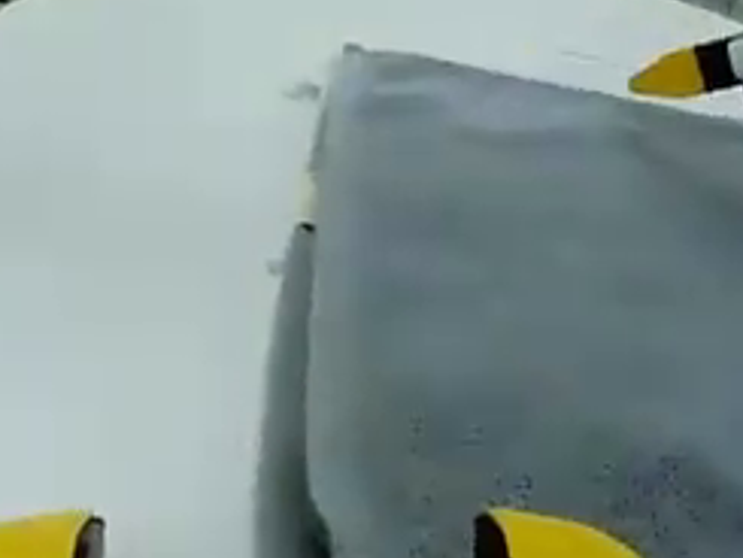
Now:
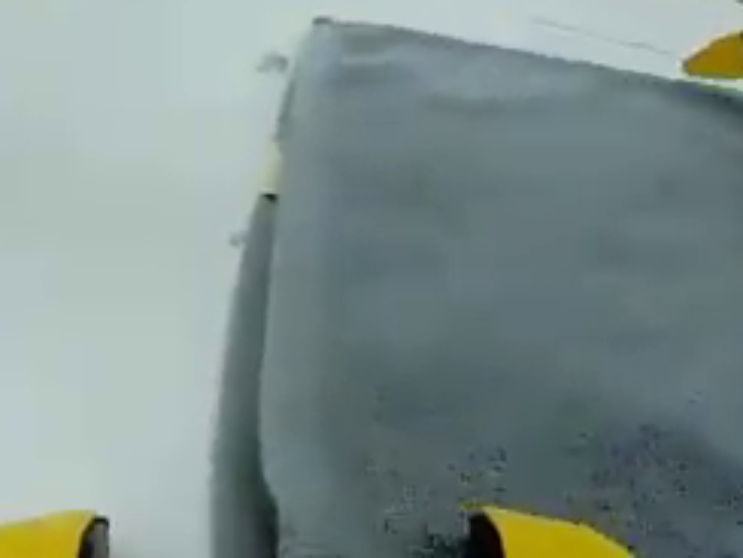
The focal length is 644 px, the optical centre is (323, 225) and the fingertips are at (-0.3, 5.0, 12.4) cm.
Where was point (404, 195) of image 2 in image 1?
[435, 225]
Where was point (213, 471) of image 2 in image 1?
[257, 492]
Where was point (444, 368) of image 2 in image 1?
[474, 397]
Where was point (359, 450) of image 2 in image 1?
[398, 478]
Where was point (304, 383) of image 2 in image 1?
[345, 410]
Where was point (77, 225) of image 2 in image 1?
[113, 248]
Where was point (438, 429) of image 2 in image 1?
[470, 458]
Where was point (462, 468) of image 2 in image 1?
[491, 496]
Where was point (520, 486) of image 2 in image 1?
[539, 507]
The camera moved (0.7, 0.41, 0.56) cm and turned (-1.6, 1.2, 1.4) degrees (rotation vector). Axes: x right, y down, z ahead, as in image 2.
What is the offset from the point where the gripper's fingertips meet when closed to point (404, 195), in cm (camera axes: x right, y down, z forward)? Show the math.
In image 1: (435, 225)
Lens distortion: small
Corrected for the turn = (435, 225) rotated by (1.6, -1.2, -1.4) degrees = (421, 204)
Parallax in x = 421 - 404 = 17 px
Pixels from centre = 421 - 323 = 98 px
Depth = (focal length * move right - pixels from centre * move ahead) / parallax = (644 * 0.7 - 98 * 0.56) / 17 = (450.8 - 54.88) / 17 = 395.92 / 17 = 23.3 cm
Right of the camera = (x - centre x) * depth / focal length = (404 - 323) * 23.3 / 644 = 2.9 cm
Down from the camera = (y - centre y) * depth / focal length = (195 - 225) * 23.3 / 644 = -1.1 cm
Offset = (right, down, depth) - fingertips = (2.9, -1.1, 23.3) - (-0.3, 5.0, 12.4) = (3.2, -6.1, 10.9) cm
Would closing now pinch that exact spot? no
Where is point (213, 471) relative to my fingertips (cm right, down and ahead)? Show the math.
In image 1: (257, 492)
Lens distortion: too large to triangulate
Depth: about 13.9 cm
Right of the camera: about -2.5 cm
Down from the camera: about 5.6 cm
Offset = (right, down, depth) - fingertips = (-2.5, 5.6, 13.9) - (-0.3, 5.0, 12.4) = (-2.2, 0.6, 1.5) cm
Would closing now pinch that exact spot? maybe
